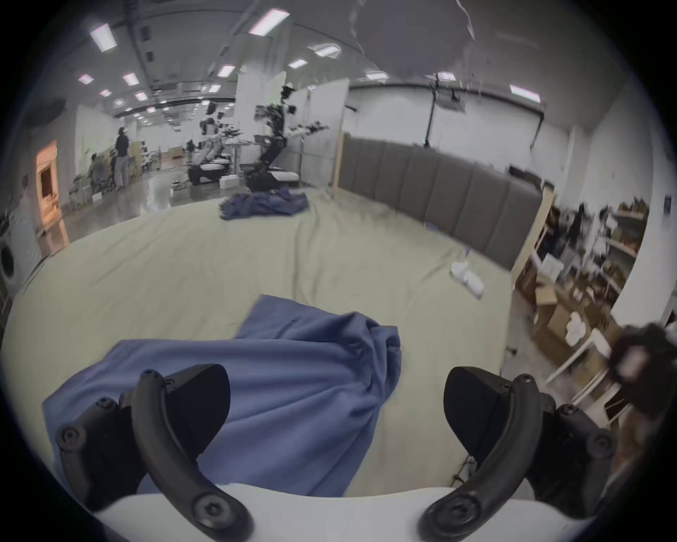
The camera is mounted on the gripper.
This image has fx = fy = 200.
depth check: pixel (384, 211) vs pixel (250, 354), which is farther pixel (384, 211)
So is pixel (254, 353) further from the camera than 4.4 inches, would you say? Yes.
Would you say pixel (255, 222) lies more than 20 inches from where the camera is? Yes.
